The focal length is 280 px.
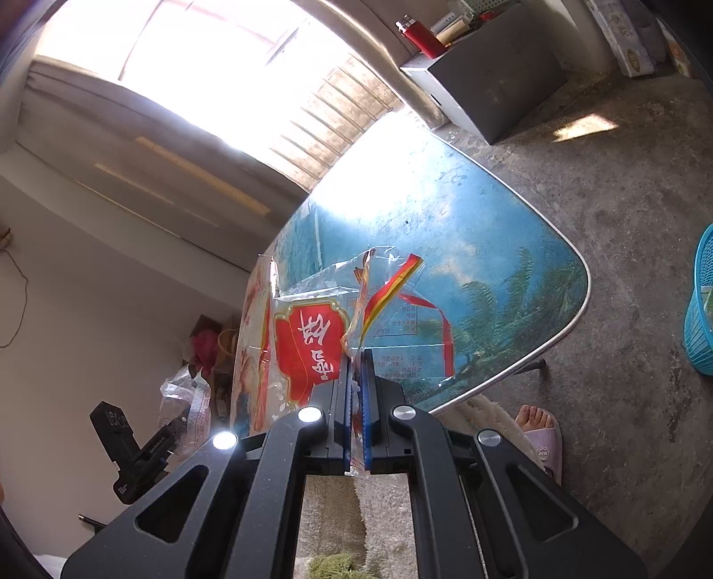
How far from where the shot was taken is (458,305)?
0.21 meters

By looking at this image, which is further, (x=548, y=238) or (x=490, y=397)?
(x=490, y=397)

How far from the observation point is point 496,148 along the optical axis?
2.842ft

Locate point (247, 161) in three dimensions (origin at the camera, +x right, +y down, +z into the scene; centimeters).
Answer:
(-45.7, -57.3, 101.7)

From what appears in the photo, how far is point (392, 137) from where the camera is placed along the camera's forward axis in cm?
43.2

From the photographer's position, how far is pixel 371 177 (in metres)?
0.42

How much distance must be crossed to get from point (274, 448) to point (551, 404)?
25.21 inches

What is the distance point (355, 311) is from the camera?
13.1 cm

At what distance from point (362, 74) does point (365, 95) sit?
0.19 metres

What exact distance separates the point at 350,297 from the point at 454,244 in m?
0.14

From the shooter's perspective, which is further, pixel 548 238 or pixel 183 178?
pixel 183 178

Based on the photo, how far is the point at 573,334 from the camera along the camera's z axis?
480mm

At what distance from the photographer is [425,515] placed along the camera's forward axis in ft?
0.14

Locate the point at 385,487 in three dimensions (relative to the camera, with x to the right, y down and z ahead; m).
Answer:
(0.028, 0.171, 0.201)

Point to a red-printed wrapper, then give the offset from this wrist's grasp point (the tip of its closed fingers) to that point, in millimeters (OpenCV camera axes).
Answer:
[312,348], offset (-22, -10, 4)

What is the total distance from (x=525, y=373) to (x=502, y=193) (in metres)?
0.51

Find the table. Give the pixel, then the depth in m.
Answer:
(490,250), 0.204 m

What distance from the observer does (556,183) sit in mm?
623

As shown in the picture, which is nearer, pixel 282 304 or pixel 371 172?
pixel 282 304
